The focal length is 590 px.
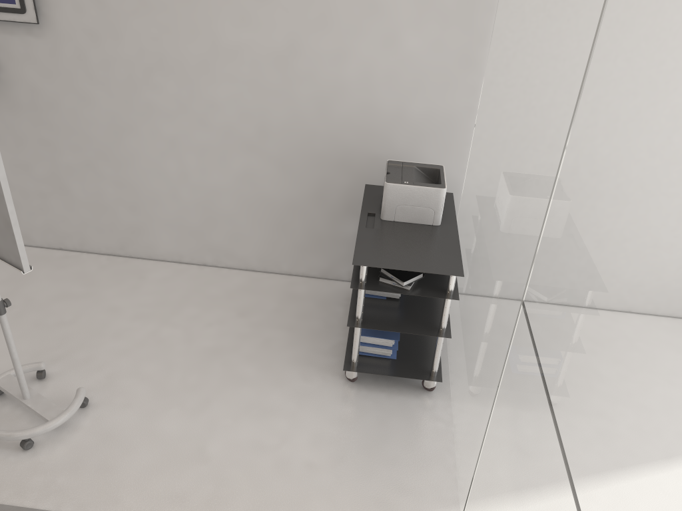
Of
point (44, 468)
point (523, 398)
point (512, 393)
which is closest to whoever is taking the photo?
point (523, 398)

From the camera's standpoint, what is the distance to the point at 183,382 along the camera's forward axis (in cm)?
340

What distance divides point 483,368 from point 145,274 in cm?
268

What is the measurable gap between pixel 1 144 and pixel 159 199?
1131mm

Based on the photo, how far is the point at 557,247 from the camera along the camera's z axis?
1738mm

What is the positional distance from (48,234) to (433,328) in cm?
302

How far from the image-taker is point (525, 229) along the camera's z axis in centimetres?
214

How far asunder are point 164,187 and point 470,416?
2.60 meters

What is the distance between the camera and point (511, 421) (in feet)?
6.70

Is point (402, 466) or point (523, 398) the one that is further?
point (402, 466)

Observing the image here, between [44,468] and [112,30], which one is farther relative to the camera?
[112,30]

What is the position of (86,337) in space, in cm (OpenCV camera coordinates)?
(-159, 51, 368)

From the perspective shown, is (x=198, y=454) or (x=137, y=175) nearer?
(x=198, y=454)

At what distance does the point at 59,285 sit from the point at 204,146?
4.66ft

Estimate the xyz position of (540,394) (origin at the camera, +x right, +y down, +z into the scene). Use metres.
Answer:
(0.59, 0.41, 1.75)

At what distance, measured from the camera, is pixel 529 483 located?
1.77 metres

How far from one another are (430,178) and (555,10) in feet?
5.17

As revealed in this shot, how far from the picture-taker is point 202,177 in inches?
160

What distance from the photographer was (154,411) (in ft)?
10.5

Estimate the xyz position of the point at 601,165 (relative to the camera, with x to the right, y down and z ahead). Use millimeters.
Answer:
(644, -223, 1459)

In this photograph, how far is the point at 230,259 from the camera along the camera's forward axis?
14.4 feet

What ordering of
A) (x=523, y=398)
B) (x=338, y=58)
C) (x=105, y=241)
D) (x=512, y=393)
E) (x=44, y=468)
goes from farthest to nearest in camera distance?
(x=105, y=241)
(x=338, y=58)
(x=44, y=468)
(x=512, y=393)
(x=523, y=398)

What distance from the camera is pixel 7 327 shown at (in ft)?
9.29
